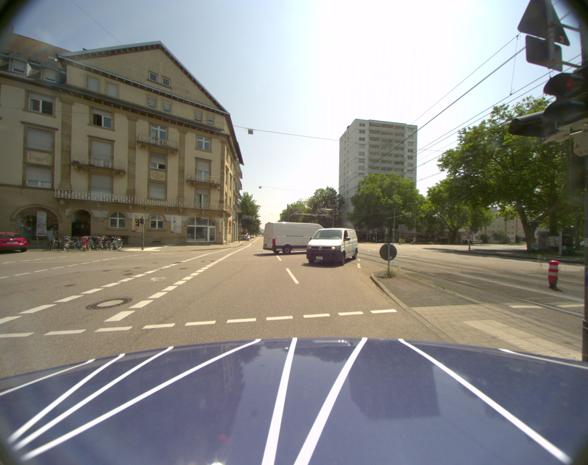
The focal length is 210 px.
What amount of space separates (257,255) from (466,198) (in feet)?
111

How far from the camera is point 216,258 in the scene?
14.6 metres

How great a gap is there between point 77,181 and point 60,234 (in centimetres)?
551

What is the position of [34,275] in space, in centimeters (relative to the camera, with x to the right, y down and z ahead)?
(-1075, 168, 852)

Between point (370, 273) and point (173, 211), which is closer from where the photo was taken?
point (370, 273)

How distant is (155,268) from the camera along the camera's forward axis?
10114 mm

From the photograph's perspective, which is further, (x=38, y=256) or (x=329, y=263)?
(x=38, y=256)

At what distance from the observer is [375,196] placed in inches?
2244

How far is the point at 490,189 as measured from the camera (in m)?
29.6

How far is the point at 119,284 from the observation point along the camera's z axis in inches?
278

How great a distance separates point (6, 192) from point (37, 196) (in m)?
1.84

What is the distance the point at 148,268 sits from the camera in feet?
33.3

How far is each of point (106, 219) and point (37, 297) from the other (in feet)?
70.2

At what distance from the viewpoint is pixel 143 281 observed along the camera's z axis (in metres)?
7.46

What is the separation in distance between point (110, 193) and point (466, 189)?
41778mm

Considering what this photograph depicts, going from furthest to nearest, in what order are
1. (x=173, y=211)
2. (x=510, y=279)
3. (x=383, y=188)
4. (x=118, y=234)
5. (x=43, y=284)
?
(x=383, y=188) > (x=173, y=211) > (x=118, y=234) > (x=510, y=279) > (x=43, y=284)

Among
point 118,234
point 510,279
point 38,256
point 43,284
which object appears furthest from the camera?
point 118,234

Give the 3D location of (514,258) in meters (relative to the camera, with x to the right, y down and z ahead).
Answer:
(21.34, 2.30, 20.12)

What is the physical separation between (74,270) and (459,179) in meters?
42.9

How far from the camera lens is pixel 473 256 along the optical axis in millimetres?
21036

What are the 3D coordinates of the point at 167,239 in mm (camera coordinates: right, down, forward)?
(-15668, 625, 25377)

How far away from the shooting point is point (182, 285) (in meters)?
6.92
